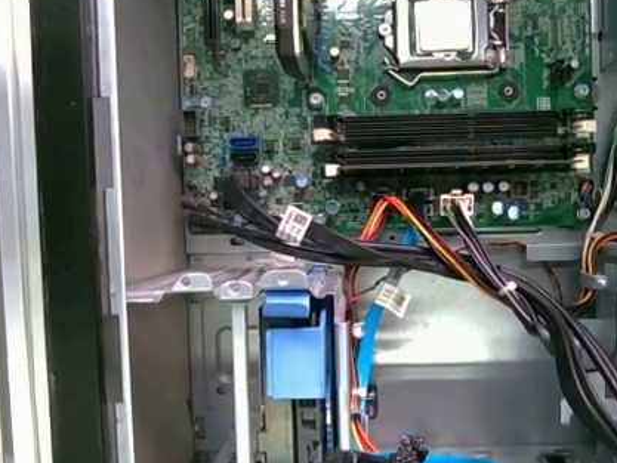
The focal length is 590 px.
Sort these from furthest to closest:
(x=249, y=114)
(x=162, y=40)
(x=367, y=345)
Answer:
(x=249, y=114)
(x=162, y=40)
(x=367, y=345)

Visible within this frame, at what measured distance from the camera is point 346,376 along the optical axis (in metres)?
0.226

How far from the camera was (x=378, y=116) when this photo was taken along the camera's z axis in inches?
13.57

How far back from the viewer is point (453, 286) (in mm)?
364

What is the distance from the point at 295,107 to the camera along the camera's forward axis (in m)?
0.353

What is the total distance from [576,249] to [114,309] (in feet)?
0.880

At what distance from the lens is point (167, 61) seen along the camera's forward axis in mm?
341

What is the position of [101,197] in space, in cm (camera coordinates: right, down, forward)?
(-7.1, -1.2, 20.6)

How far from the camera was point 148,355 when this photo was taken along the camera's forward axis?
0.975 ft

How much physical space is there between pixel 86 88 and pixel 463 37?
0.225m

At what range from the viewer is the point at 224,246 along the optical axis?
368 millimetres

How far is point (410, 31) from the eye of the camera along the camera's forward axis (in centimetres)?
34.3

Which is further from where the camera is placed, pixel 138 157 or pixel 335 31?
pixel 335 31

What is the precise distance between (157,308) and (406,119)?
0.577 ft

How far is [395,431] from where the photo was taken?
1.207ft

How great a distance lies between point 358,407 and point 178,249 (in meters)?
0.139

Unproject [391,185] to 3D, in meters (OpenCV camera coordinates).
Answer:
(0.049, -0.027, 0.342)

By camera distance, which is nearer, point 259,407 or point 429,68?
point 259,407

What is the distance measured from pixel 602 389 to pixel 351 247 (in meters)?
0.153

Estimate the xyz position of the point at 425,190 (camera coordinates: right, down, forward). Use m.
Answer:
(0.067, -0.024, 0.333)

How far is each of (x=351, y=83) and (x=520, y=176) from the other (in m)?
0.114

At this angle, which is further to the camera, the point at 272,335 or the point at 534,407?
the point at 534,407

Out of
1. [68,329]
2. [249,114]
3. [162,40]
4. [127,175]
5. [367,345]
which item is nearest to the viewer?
[68,329]
